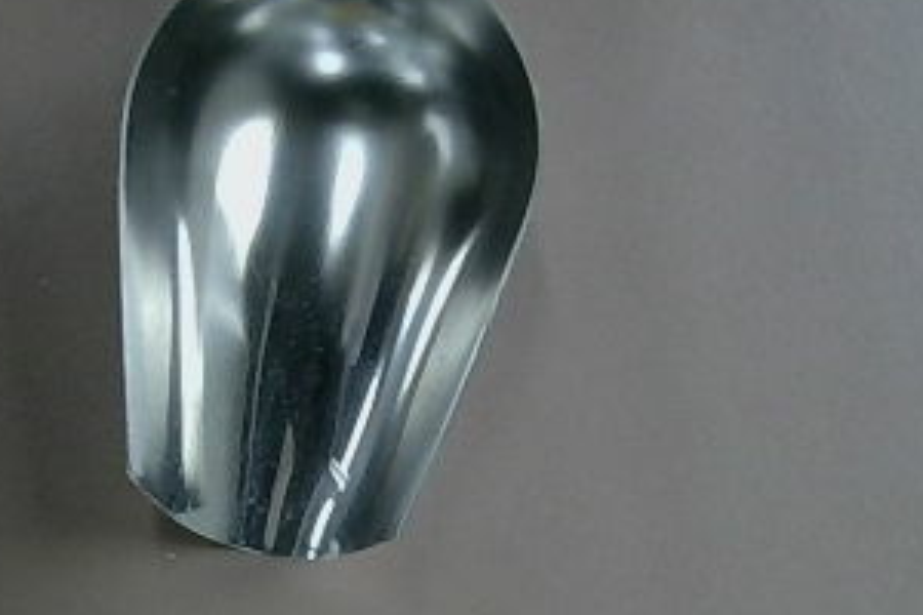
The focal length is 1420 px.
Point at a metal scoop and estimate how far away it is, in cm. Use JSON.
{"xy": [330, 127], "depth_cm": 33.2}
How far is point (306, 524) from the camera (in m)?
0.349
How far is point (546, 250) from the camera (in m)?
0.367
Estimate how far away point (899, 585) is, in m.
0.365
